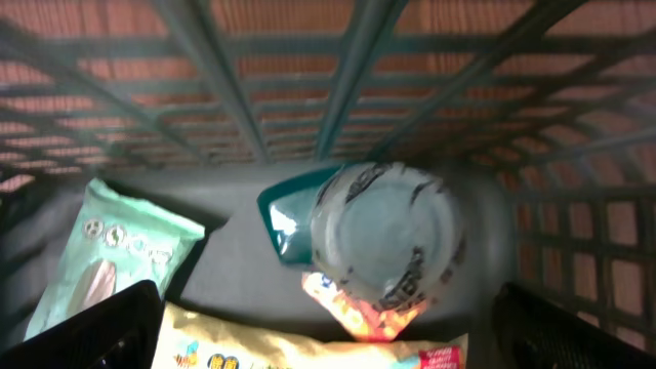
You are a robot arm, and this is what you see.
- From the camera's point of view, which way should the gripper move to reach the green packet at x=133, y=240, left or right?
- left
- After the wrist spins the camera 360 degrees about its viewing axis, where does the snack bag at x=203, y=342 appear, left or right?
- left
